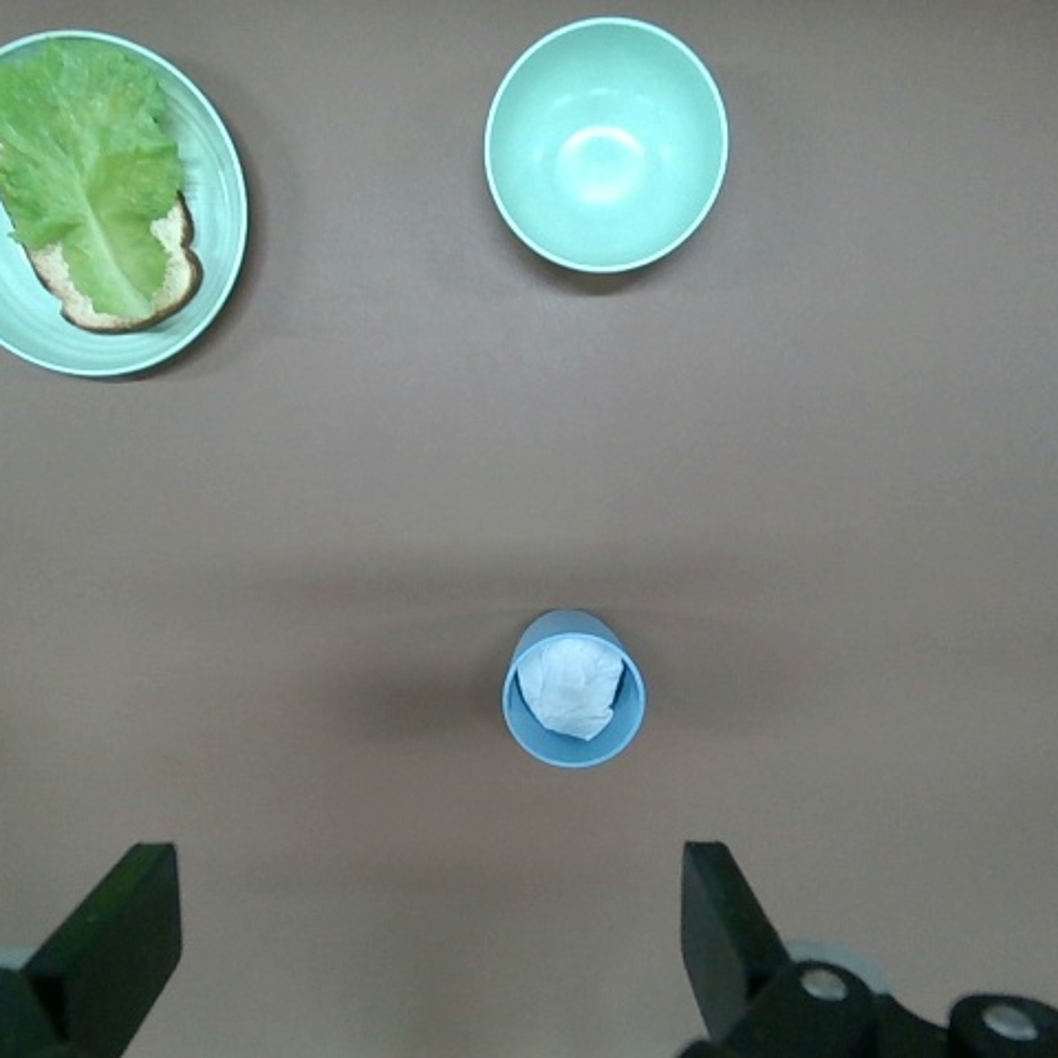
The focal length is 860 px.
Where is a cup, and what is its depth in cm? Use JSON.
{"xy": [560, 750], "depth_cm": 50.2}
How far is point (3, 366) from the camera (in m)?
0.557
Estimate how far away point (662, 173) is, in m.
0.511
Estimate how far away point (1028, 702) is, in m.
0.576
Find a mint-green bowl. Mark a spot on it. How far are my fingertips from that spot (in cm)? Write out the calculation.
Where the fingertips would meet: pixel (433, 861), depth ≈ 16.4 cm
Mint-green bowl: pixel (605, 131), depth ≈ 51.2 cm
Forward = object depth − fingertip depth = 51.2 − 16.4 = 34.8 cm
Right of the fingertips ≈ 8.1 cm
Down from the fingertips ≈ -30.8 cm
Straight-line distance = √(forward² + right² + down²) = √(34.8² + 8.1² + (-30.8)²) = 47.2 cm
